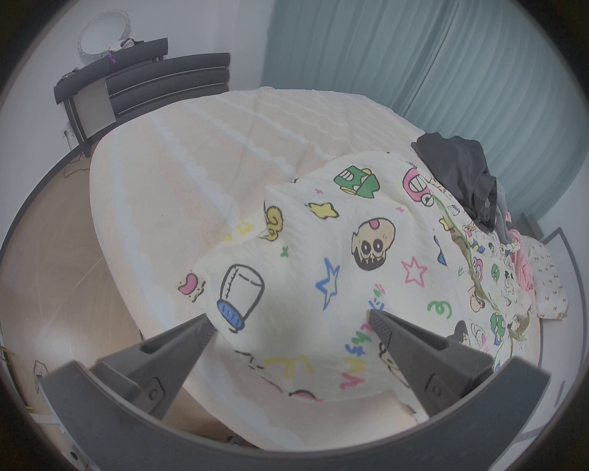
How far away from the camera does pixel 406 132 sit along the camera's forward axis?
1.576 feet

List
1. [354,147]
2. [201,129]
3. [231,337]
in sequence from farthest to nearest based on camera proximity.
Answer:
[354,147], [201,129], [231,337]

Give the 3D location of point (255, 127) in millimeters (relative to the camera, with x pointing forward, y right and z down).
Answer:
(214, -59, -168)

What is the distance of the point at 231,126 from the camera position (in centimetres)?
20.3

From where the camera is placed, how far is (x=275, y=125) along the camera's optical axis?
228 mm

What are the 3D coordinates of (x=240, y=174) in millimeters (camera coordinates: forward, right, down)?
(146, -52, -60)

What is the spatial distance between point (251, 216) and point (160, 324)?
97 millimetres

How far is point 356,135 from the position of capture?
0.936 feet

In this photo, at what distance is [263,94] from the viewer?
1.135 feet

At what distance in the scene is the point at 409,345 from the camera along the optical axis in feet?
0.169

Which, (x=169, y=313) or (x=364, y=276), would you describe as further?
(x=364, y=276)

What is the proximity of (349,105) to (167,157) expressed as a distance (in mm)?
645

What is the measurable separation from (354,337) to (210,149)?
0.742 ft

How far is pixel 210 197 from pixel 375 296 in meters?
0.152

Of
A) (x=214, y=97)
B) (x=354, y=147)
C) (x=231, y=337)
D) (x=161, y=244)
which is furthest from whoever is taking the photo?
(x=214, y=97)

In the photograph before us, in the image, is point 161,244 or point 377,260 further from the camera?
point 377,260

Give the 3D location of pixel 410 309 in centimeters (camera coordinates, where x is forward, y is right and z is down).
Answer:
(10.4, 9.4, 6.0)

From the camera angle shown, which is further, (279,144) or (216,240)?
(279,144)

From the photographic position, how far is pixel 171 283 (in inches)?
3.32

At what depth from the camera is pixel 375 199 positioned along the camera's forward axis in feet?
0.452

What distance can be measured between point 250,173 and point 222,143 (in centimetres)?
7.5

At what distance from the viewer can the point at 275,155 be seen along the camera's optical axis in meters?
0.178
